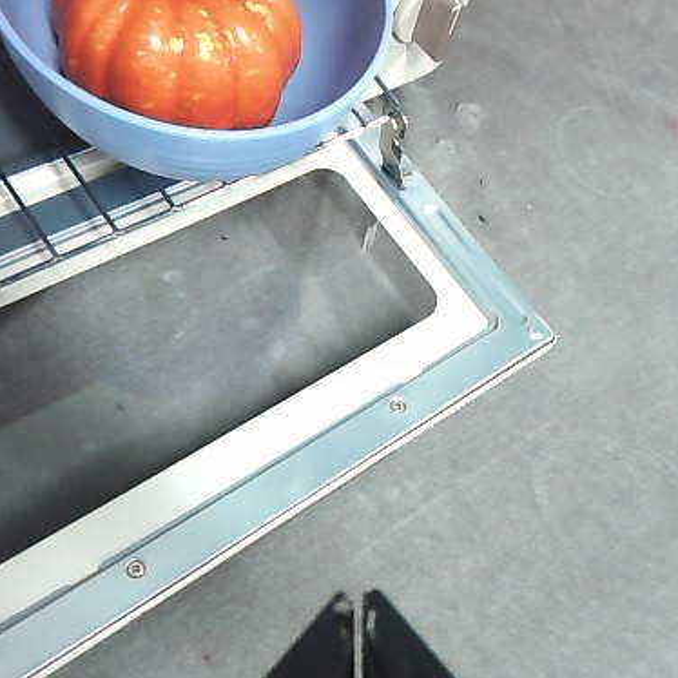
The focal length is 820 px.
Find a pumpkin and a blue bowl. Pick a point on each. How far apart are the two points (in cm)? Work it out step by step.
Pumpkin: pixel (191, 55), depth: about 28.1 cm
Blue bowl: pixel (343, 15), depth: about 32.5 cm
Gap in the image plane: about 6.2 cm
Depth gap = 32.5 - 28.1 = 4.4 cm
Total distance = sqrt(gap in the image plane^2 + depth gap^2) = sqrt(6.2^2 + 4.4^2) = 7.6 cm
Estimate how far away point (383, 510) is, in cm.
36.3
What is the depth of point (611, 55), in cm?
51.9
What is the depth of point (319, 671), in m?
0.095
